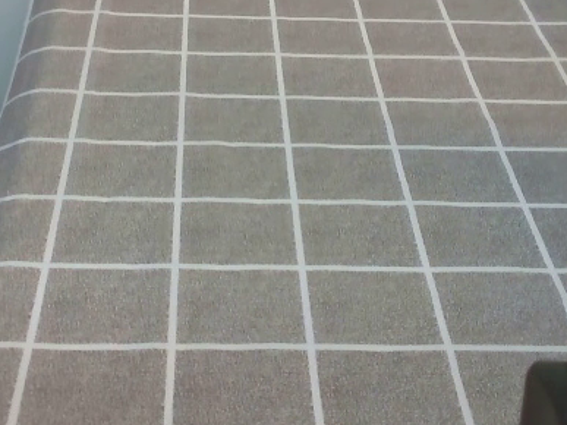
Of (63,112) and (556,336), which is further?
(63,112)

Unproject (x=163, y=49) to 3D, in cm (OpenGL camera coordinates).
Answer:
(-6.4, 8.7, -46.8)

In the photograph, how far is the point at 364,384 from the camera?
311 millimetres

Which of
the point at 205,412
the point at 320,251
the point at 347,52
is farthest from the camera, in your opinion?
the point at 347,52

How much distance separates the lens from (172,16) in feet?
1.62

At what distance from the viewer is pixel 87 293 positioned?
33.3cm

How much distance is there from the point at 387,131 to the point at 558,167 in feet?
0.26

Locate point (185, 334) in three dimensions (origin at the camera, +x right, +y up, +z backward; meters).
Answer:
(-0.036, -0.045, -0.321)

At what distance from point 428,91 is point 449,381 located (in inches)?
7.33

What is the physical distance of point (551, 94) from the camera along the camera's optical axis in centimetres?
45.9

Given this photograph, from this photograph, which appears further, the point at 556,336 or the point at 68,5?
the point at 68,5

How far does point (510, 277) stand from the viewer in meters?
0.35

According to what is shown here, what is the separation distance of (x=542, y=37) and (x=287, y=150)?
0.603 ft

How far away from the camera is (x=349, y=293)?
1.128ft

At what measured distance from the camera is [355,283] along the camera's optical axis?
0.35 metres

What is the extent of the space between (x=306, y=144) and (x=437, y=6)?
16.2cm

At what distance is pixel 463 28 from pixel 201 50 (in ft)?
0.50

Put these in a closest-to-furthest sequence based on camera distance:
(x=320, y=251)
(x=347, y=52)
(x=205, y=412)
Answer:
1. (x=205, y=412)
2. (x=320, y=251)
3. (x=347, y=52)

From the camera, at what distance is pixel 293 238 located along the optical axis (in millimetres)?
365

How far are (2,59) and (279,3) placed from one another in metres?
0.21

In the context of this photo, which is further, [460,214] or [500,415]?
[460,214]

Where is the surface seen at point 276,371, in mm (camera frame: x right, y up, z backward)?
(-3, -56, -312)

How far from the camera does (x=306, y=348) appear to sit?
12.65 inches
